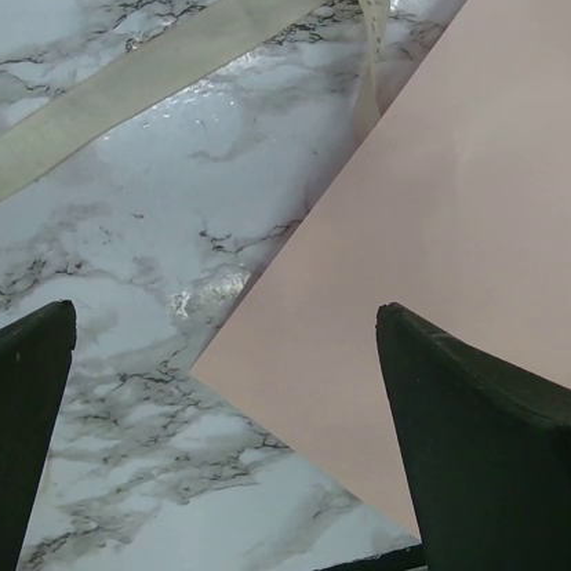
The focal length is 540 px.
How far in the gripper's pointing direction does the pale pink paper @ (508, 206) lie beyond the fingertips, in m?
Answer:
~0.099 meters
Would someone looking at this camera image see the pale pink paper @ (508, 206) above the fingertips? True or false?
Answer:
True
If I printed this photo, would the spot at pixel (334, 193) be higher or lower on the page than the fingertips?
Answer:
Higher
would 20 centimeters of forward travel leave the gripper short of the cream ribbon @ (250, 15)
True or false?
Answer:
False
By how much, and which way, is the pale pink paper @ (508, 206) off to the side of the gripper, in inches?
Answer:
Right 5.2 inches
